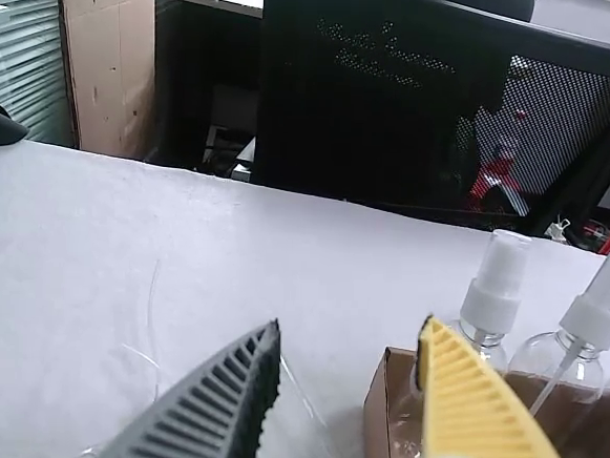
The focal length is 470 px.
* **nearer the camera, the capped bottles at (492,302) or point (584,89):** the capped bottles at (492,302)
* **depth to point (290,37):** 66.2 cm
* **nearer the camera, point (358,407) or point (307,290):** point (358,407)
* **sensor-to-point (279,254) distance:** 50.0 cm
